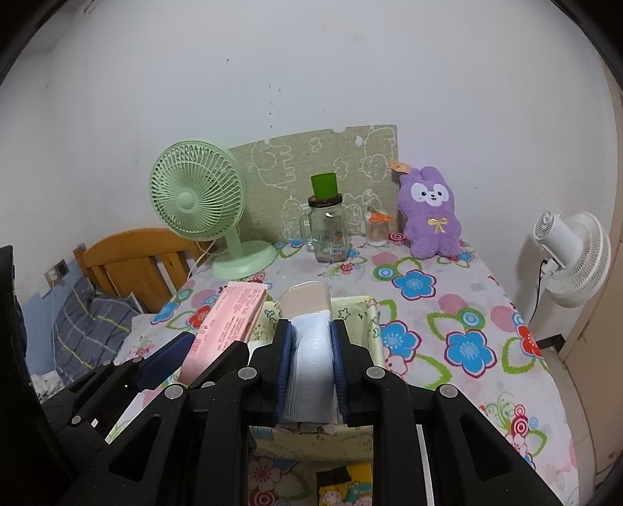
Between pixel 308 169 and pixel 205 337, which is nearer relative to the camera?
pixel 205 337

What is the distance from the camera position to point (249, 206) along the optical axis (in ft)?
2.11

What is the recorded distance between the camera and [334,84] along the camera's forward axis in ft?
1.46

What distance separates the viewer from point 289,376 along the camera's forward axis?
0.10 meters

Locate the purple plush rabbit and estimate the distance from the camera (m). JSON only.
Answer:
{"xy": [430, 213], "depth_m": 0.454}

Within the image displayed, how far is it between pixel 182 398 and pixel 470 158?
70.0 cm

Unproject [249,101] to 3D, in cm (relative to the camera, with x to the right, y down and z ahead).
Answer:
(-15.2, -41.6, 48.8)

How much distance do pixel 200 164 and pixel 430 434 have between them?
1.495 feet

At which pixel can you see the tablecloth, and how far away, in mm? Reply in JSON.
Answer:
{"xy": [447, 311], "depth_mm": 334}

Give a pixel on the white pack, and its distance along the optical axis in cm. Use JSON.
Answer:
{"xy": [312, 362], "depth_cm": 9.9}

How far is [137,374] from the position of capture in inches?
4.05

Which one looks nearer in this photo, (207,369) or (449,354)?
(207,369)

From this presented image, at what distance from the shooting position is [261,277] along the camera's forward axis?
52.6 cm

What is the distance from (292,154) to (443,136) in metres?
0.39

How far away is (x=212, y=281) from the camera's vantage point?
0.55 meters

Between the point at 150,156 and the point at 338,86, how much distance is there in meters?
0.60

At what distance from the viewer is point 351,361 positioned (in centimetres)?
8.7

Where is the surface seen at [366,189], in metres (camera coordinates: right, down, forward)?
(0.143, -0.196, 0.575)

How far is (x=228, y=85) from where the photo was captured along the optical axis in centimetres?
46.5

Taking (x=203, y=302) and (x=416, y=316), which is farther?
(x=203, y=302)
